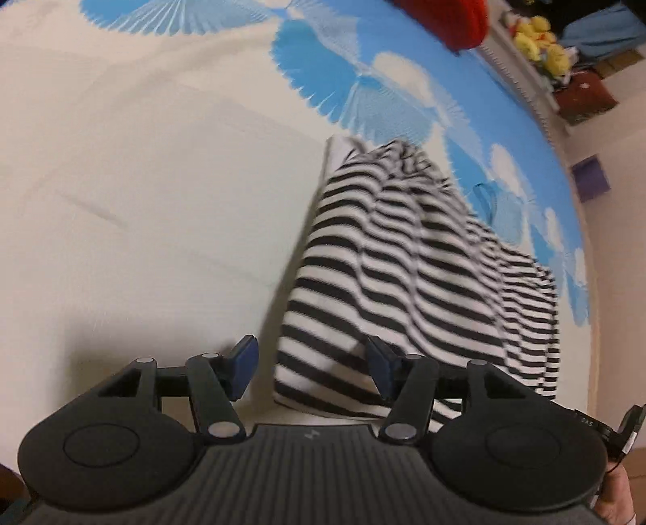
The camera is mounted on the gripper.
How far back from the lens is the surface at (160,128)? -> 17 cm or so.
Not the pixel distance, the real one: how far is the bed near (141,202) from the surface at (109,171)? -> I'd say 3 cm.
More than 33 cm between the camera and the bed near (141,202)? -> No.
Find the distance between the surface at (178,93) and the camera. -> Looks like 18 cm.
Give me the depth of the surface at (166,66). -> It's 18 cm away.
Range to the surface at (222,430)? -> 6 cm, roughly.
